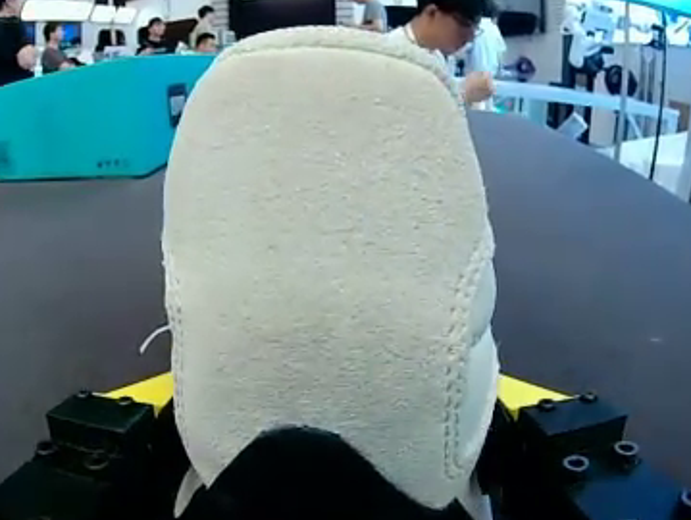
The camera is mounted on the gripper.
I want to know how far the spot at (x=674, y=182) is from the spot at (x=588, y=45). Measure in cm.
105 cm
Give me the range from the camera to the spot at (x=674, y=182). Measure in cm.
144 cm
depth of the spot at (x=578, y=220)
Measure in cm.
31 cm
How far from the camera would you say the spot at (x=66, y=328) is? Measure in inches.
7 in
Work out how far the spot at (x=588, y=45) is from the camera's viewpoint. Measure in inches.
75 in
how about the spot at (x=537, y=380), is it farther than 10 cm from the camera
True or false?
true
